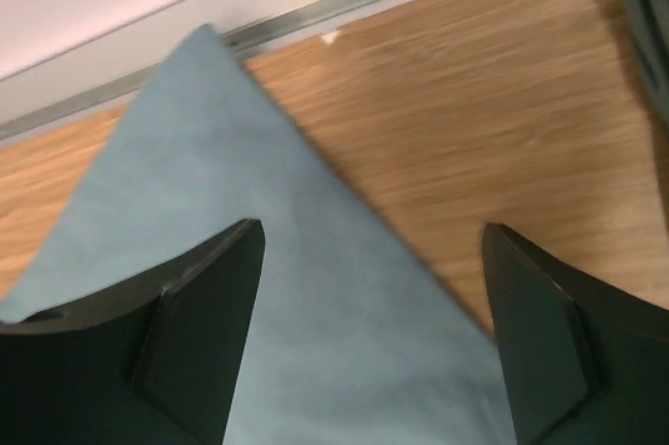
Is the blue-teal cloth located at x=369, y=376 less than 0.14m from where the fingers end? Reply YES or NO. -> YES
